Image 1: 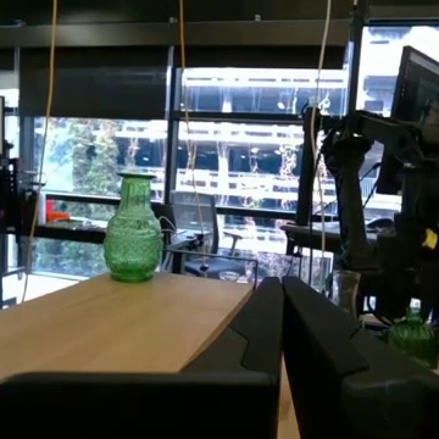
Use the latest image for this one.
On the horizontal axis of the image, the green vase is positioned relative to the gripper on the left.
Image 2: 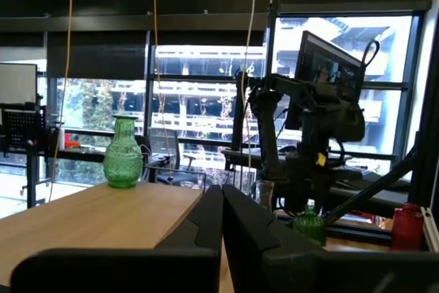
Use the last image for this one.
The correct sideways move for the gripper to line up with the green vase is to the left.
